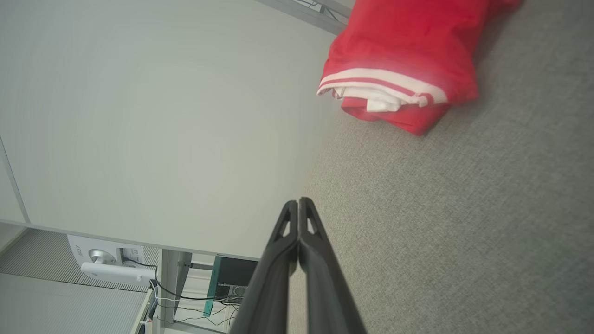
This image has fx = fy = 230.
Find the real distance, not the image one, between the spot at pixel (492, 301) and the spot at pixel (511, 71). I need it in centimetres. 13.9
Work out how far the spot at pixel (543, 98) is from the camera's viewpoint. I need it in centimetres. 11.9
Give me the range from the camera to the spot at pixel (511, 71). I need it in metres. 0.136
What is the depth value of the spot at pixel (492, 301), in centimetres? 12.5
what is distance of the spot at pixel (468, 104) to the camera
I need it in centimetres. 15.9
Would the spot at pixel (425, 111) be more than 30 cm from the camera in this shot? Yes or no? No.
